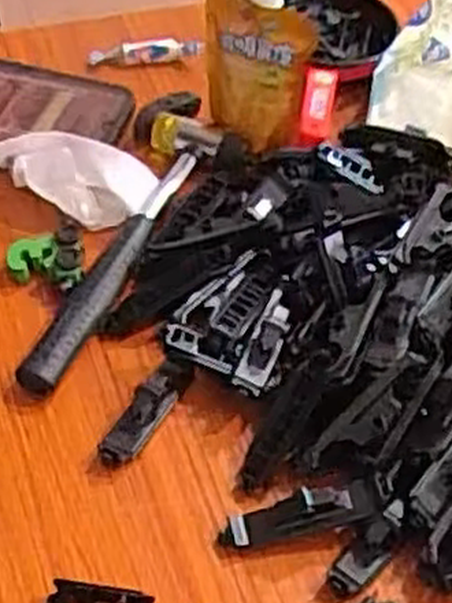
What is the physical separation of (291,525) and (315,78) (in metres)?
0.319

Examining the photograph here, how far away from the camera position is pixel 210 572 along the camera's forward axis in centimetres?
43.3

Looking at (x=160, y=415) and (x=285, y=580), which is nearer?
(x=285, y=580)

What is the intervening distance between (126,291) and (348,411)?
0.149m

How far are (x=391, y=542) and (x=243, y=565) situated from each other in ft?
0.231

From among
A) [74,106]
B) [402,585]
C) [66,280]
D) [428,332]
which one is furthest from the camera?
[74,106]

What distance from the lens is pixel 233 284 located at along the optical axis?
0.532m

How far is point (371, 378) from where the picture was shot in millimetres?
464

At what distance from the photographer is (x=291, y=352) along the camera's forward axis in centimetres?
49.8

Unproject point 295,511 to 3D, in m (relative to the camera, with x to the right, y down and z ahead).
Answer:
(0.033, 0.100, 0.443)

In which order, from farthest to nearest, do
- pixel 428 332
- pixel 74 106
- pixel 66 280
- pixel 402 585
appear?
pixel 74 106 → pixel 66 280 → pixel 428 332 → pixel 402 585

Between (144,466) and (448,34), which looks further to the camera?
(448,34)

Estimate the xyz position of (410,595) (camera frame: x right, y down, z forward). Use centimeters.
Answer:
(8.6, 13.7, 43.1)

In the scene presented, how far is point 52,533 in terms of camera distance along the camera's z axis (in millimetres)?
443

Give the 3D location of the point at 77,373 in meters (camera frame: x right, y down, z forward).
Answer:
(-0.079, 0.039, 0.509)

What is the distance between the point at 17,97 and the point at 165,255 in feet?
0.583

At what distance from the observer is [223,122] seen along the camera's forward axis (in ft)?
2.128

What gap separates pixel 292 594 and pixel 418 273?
180mm

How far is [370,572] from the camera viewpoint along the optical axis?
43.2 cm

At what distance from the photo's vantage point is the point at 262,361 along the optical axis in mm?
486

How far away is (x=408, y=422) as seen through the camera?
464mm

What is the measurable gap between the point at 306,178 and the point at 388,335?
13.9 cm

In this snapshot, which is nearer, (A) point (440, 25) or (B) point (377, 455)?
(B) point (377, 455)
